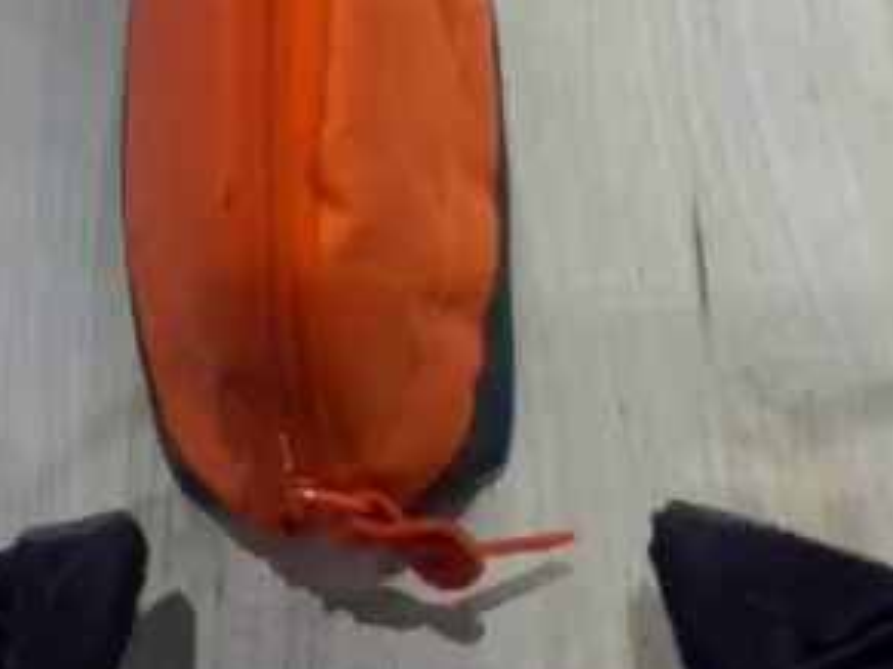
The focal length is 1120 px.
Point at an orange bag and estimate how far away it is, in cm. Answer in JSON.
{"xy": [311, 72], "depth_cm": 17.7}
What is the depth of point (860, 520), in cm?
24.9
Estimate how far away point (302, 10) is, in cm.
17.9
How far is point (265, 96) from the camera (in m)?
0.18
